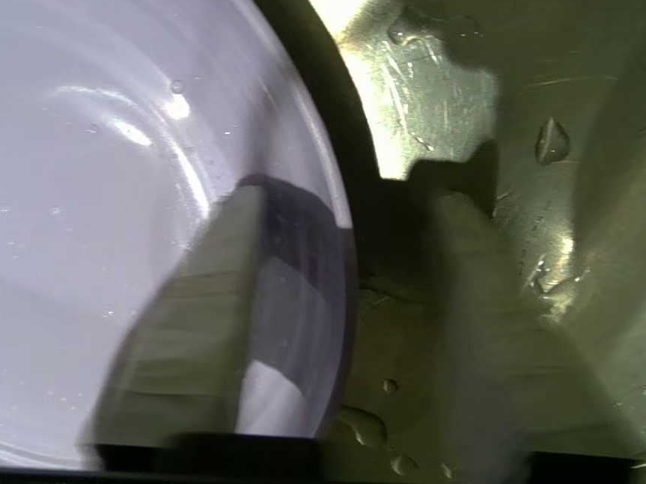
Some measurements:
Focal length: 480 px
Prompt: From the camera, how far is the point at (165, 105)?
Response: It's 4.7 inches away.

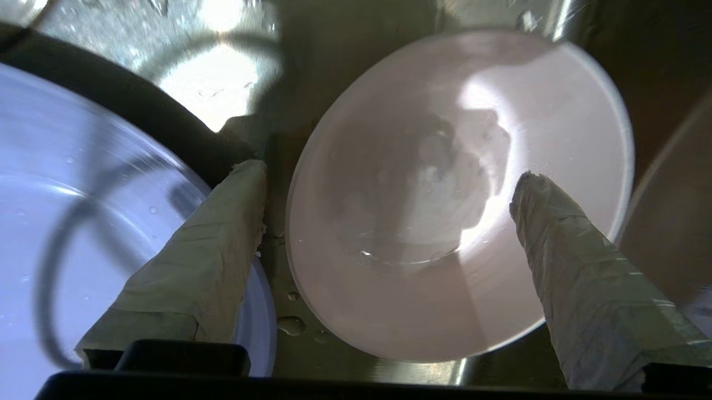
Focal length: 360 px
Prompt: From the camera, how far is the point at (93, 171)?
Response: It's 5.2 inches away.

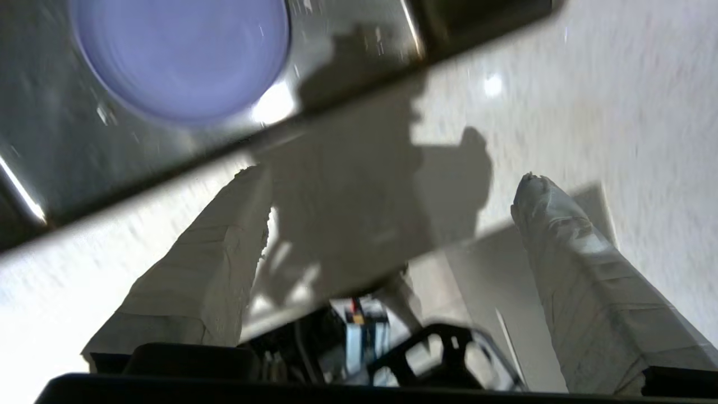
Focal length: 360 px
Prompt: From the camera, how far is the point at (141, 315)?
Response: It's 2.8 inches away.

